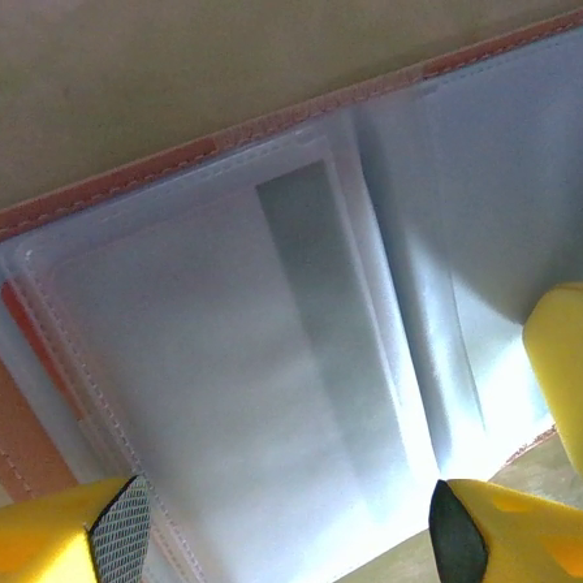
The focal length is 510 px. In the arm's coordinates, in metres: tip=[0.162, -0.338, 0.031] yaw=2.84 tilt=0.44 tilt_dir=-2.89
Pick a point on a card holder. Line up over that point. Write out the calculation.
Card holder: pixel (260, 365)
Spot straight below the gripper: (271, 443)
Error right in the picture: about -0.002 m
Error up in the picture: about 0.018 m
Picture right, in the arm's axes = (cos(yaw), sin(yaw)) = (cos(2.84), sin(2.84)) = (-0.955, 0.297)
Picture up, in the arm's axes = (-sin(yaw), cos(yaw)) = (-0.297, -0.955)
Move = error right * picture right + error up * picture up = -0.002 * (-0.955, 0.297) + 0.018 * (-0.297, -0.955) = (-0.003, -0.018) m
New position = tip + move = (0.162, -0.338) + (-0.003, -0.018) = (0.159, -0.356) m
Distance to move = sqrt((-0.003)^2 + (-0.018)^2) = 0.018 m
Lined up to begin with (within 0.02 m)? 0.018 < 0.02, so yes
